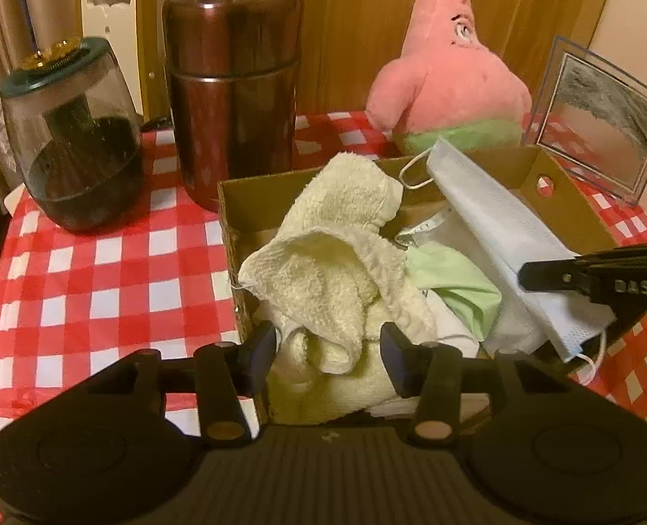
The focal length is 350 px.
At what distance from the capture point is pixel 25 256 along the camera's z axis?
25.7 centimetres

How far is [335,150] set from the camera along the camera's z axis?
0.379 m

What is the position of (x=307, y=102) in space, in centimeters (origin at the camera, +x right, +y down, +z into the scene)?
(-2.0, -20.0, 41.1)

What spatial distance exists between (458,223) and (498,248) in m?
0.048

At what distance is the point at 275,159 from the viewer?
301 millimetres

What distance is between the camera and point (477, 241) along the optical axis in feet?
0.811

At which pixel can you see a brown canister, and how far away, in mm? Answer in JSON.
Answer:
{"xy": [235, 90], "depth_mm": 228}

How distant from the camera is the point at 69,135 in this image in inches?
8.36

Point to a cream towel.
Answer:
(334, 266)

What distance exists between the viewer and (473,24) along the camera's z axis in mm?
307

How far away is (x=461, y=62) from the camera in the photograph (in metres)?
0.278

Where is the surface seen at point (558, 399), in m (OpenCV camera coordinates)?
(0.052, 0.031, 0.062)

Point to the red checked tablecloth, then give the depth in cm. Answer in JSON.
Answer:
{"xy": [101, 275], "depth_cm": 26.2}

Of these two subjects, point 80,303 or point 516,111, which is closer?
point 80,303

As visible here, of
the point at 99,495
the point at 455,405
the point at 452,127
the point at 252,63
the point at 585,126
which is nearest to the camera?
the point at 99,495

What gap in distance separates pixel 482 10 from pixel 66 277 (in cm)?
55.5

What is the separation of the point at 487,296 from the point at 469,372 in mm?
144

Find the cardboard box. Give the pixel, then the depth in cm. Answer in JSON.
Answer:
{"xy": [572, 209], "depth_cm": 29.5}

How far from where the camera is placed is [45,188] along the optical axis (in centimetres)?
22.7

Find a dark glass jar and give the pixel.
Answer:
(78,133)

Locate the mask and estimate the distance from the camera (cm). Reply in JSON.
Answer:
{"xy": [491, 228], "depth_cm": 22.1}

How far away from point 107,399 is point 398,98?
31.5 centimetres
